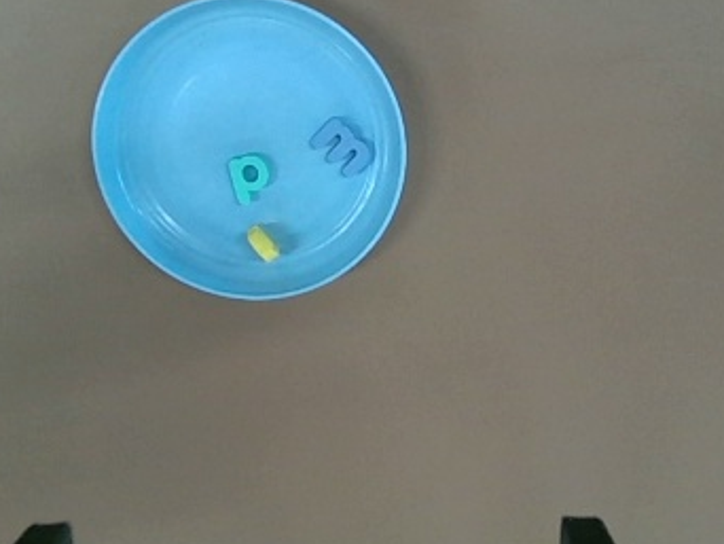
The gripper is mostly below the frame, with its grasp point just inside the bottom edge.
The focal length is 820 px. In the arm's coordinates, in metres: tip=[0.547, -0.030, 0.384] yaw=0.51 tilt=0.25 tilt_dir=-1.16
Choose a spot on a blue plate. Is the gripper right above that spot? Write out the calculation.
Blue plate: pixel (219, 98)
Spot straight below the gripper: (369, 125)
Gap right in the image ≈ -0.096 m
Gap up in the image ≈ 0.019 m
Image right, in the arm's axes = (cos(yaw), sin(yaw)) = (cos(0.51), sin(0.51)) = (0.873, 0.488)
Image up, in the arm's axes = (-sin(yaw), cos(yaw)) = (-0.488, 0.873)
Move = gap right · image right + gap up · image up = -0.096 · (0.873, 0.488) + 0.019 · (-0.488, 0.873) = (-0.093, -0.030) m
New position = tip + move = (0.547, -0.030) + (-0.093, -0.030) = (0.454, -0.060) m
Length of the move = √((-0.093)² + (-0.030)²) = 0.098 m
Lined up (within 0.02 m)? 0.098 ≥ 0.02, so no
